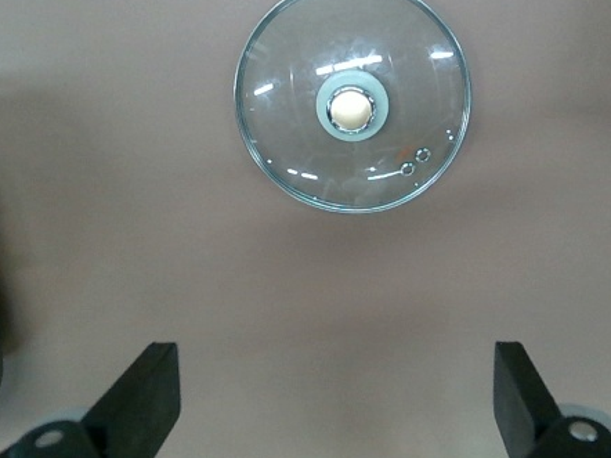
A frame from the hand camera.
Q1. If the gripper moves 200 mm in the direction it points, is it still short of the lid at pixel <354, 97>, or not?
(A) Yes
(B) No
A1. A

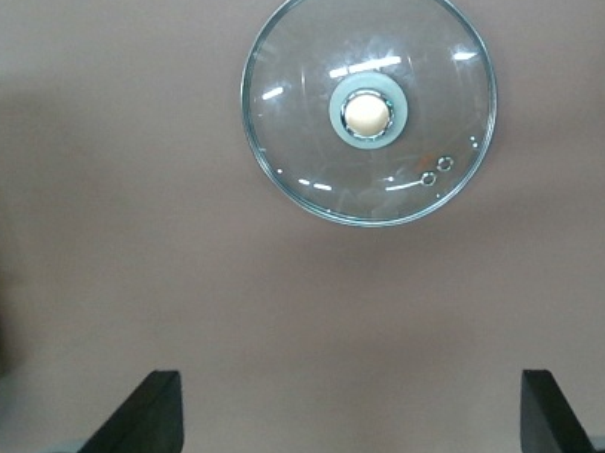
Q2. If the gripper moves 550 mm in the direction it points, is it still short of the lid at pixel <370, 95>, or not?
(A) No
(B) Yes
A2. A

